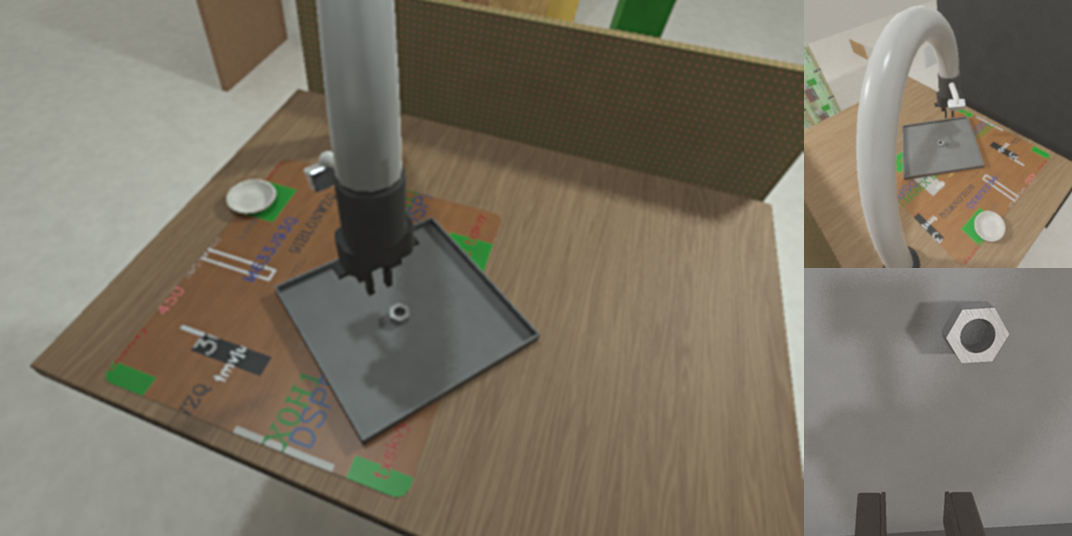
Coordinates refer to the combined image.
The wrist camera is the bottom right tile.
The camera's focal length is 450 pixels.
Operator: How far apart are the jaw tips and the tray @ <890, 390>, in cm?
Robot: approx 11.6 centimeters
